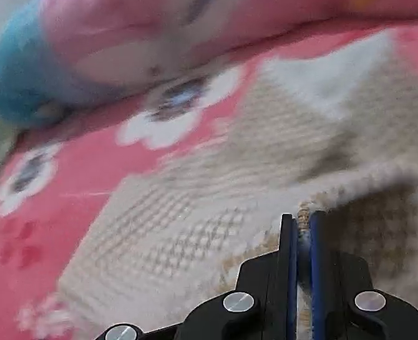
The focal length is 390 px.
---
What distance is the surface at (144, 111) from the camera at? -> ~66.9cm.
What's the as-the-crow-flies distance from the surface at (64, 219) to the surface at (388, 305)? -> ~59.0cm.
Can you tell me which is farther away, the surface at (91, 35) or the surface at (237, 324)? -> The surface at (91, 35).
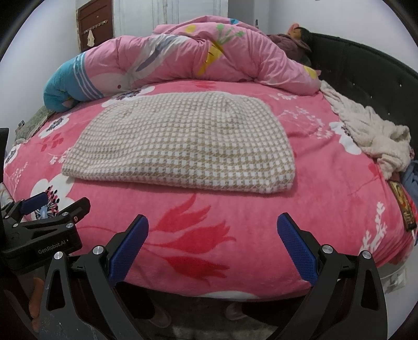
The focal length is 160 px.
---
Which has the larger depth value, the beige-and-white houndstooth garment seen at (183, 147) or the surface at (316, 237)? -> The beige-and-white houndstooth garment seen at (183, 147).
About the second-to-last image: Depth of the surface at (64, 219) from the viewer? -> ~59.5cm.
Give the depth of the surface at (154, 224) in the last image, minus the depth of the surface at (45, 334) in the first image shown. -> -23.5cm.
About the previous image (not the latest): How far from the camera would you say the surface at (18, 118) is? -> ~77.9cm.
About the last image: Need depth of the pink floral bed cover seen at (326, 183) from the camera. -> ~24.2cm.
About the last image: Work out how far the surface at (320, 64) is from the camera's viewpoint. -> ~75.5cm.
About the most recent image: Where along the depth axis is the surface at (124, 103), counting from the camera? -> ~38.2cm.
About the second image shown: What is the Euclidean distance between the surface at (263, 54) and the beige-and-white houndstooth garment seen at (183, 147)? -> ~60.7cm.
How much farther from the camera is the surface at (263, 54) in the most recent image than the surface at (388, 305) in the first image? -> 45.9cm.
